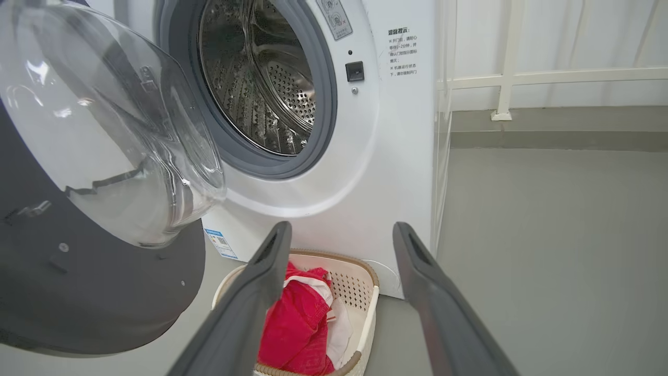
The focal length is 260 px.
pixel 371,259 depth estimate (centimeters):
50.1
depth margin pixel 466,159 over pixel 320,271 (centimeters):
45.7
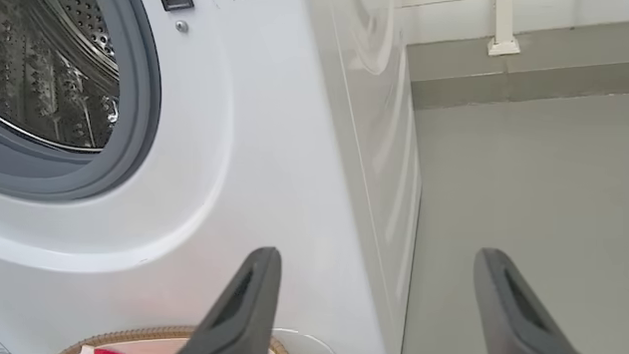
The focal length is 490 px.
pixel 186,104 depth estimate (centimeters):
40.9
